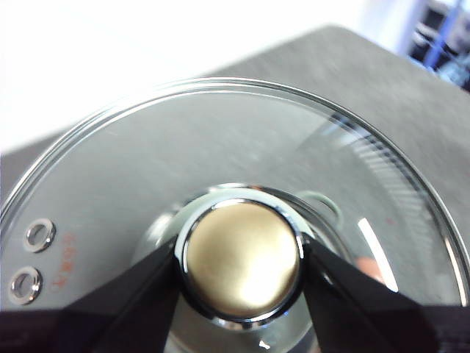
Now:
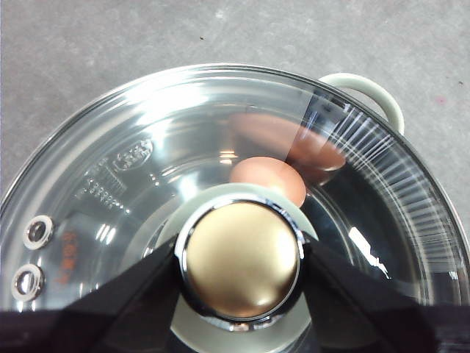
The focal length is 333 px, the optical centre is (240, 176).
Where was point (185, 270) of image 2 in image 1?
moved
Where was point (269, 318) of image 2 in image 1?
moved
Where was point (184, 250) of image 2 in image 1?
moved
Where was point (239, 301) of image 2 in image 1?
moved
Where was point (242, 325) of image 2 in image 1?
moved
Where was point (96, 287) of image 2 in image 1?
on the gripper
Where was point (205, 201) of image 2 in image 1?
moved
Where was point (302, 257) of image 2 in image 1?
moved
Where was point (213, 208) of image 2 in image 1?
moved
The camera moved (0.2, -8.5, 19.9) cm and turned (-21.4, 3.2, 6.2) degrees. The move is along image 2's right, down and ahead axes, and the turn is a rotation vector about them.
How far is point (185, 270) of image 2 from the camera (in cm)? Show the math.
In image 1: it moved, so can't triangulate
Estimated depth ≈ 11.1 cm
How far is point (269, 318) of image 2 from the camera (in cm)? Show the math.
In image 1: it moved, so can't triangulate
Estimated depth ≈ 10.9 cm
